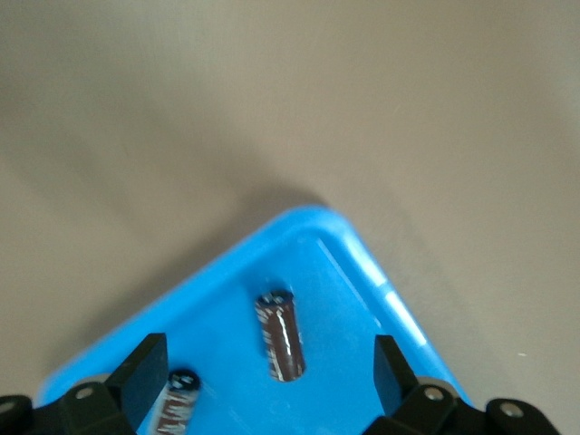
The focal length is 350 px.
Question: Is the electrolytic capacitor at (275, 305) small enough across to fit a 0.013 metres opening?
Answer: No

